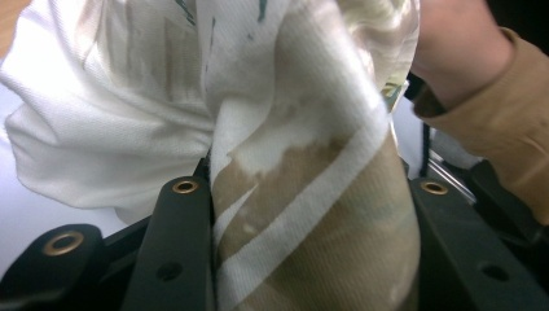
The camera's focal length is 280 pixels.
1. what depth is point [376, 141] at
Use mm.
62 millimetres
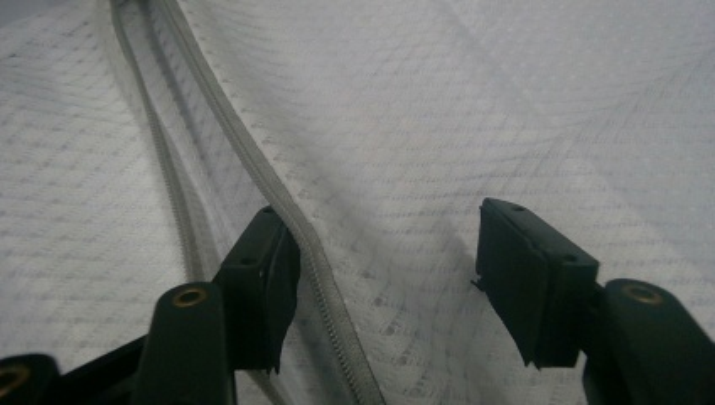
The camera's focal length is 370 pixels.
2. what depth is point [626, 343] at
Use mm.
54 millimetres
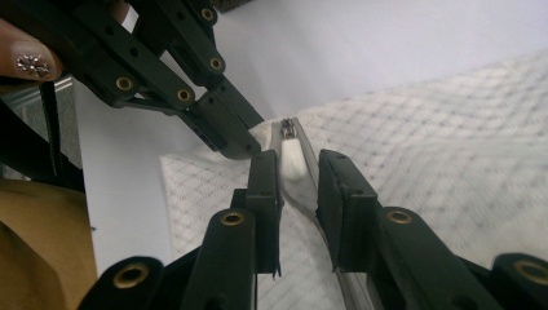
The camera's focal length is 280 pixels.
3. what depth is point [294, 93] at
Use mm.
178 millimetres
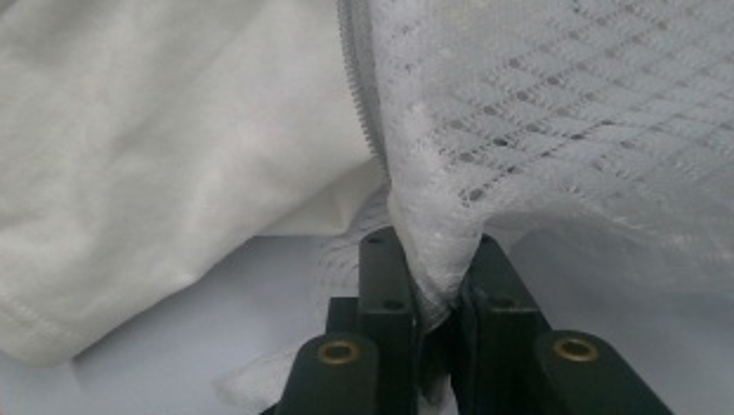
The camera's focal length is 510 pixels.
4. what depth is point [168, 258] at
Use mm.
167 millimetres
